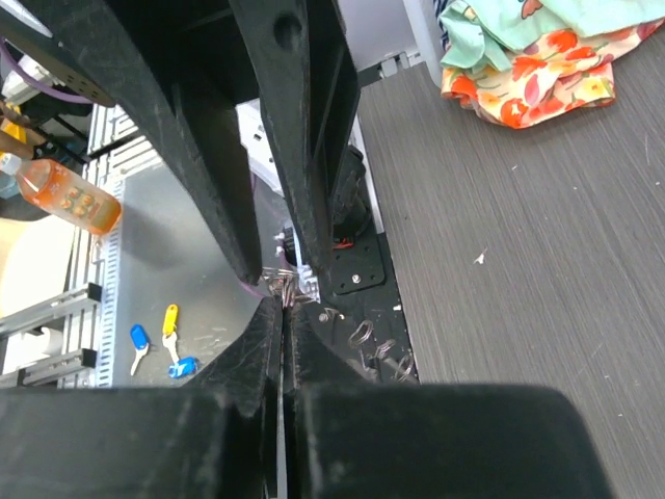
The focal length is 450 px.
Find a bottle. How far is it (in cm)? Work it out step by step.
Pixel: (54, 187)
Edges: (47, 211), (70, 171)
Size in pixels = √((70 - 47)² + (211 - 171)²) = 46 px
True size ≈ 7.4 cm
Depth = focal length · true size / size in pixels = 450 · 7.4 / 46 = 72.4 cm
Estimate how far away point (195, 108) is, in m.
0.145
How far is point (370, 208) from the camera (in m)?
0.600
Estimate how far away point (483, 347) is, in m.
0.481
